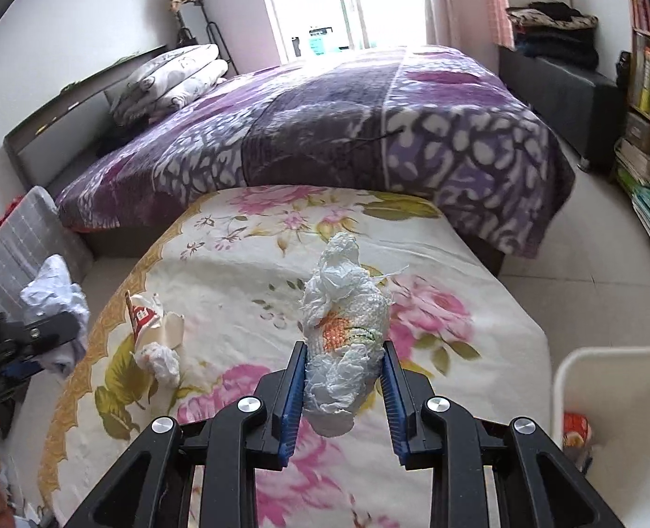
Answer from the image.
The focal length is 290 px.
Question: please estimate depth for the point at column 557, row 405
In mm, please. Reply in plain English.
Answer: The range from the camera to the point at column 557, row 405 is 159 millimetres.

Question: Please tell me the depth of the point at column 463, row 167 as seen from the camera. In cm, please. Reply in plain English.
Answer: From the lens, the point at column 463, row 167 is about 38.2 centimetres away.

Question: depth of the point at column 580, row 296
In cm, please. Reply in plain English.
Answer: The distance from the camera to the point at column 580, row 296 is 46.5 centimetres.

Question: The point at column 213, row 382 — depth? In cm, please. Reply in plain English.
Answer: The z-distance from the camera to the point at column 213, row 382 is 26.2 centimetres.

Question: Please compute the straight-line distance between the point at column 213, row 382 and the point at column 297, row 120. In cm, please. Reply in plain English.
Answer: Going straight from the point at column 213, row 382 to the point at column 297, row 120 covers 43.6 centimetres.

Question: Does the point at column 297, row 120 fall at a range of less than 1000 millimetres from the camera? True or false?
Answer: true

